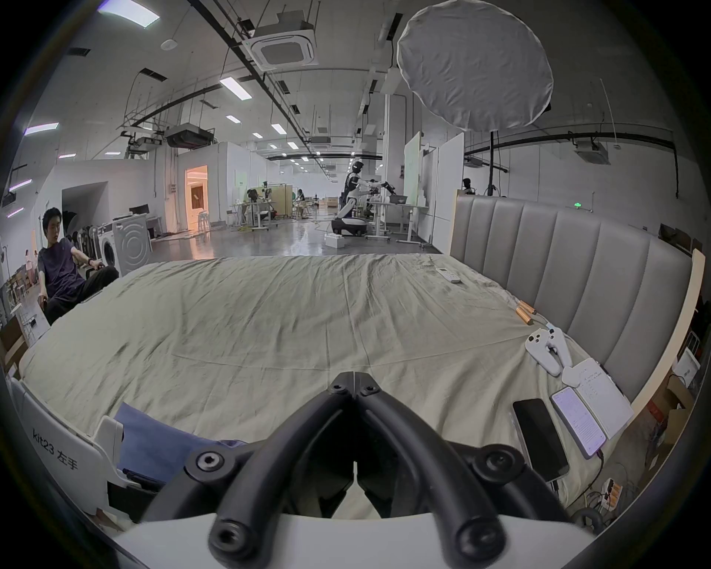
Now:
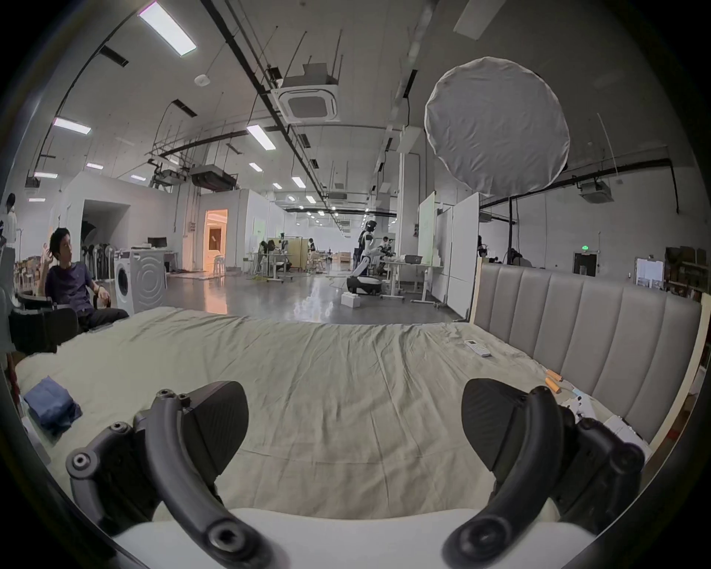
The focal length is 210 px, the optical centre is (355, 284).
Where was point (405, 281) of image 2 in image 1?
[392, 223]
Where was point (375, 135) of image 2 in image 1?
[358, 77]
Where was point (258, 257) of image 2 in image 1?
[242, 208]
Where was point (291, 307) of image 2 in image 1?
[278, 252]
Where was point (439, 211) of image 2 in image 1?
[425, 152]
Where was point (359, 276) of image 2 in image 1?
[344, 217]
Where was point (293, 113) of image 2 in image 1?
[267, 61]
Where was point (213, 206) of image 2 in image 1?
[191, 164]
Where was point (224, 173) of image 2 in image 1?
[200, 129]
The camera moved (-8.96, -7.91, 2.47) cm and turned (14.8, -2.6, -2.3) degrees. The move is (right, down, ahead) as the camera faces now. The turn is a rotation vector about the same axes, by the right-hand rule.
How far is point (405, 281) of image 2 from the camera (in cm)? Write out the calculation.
Match in image 1: (392, 223)
Lens distortion: small
Without the rotation = (392, 223) rotated by (-14.8, 2.6, 2.3) degrees = (402, 280)
Parallax in x = 402 - 405 = -3 px, too small to triangulate
Estimated depth ≈ 563.0 cm
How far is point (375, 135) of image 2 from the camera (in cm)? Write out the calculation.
Match in image 1: (358, 77)
Lens distortion: too large to triangulate
Estimated depth ≈ 559.1 cm
